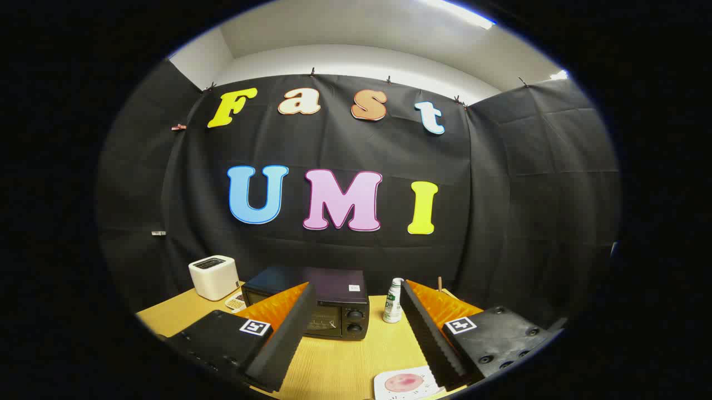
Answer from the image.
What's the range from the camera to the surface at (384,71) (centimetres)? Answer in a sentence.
Relative to the camera, the surface at (384,71) sits at a depth of 94 centimetres.
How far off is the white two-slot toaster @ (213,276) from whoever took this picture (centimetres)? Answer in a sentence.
Relative to the camera, the white two-slot toaster @ (213,276) sits at a depth of 45 centimetres.
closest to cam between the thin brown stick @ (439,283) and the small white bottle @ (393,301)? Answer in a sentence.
Out of the thin brown stick @ (439,283) and the small white bottle @ (393,301), closest to the camera is the small white bottle.
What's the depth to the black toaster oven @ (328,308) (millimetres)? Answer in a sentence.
The camera is separated from the black toaster oven @ (328,308) by 361 millimetres.
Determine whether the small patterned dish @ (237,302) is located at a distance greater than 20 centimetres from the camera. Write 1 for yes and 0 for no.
1
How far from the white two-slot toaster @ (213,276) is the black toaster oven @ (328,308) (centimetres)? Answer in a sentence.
The white two-slot toaster @ (213,276) lies at a distance from the black toaster oven @ (328,308) of about 46 centimetres.
